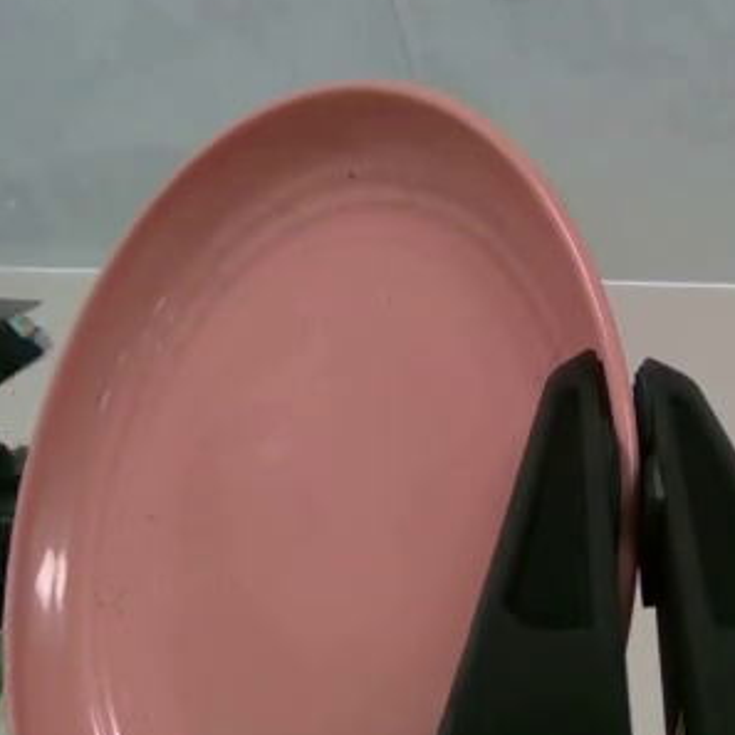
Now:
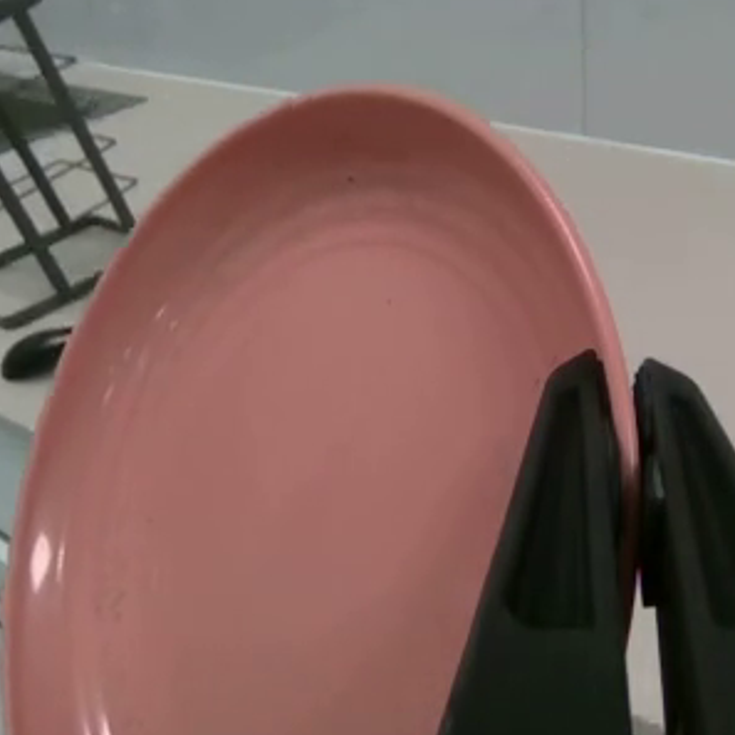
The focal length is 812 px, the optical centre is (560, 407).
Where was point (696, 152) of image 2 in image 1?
hidden
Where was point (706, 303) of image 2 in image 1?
hidden
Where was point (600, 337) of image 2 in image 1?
on the gripper
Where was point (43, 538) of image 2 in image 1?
moved
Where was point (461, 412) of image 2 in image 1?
moved
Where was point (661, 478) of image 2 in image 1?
on the gripper
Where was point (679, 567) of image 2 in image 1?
on the gripper
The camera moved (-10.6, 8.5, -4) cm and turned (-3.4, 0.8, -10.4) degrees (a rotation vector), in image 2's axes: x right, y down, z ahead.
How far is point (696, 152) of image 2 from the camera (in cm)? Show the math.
Same point in image 1: hidden, so can't triangulate
Depth by eye ≈ 81.9 cm
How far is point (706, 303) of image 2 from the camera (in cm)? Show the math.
Same point in image 1: hidden, so can't triangulate
Depth by eye ≈ 60.1 cm
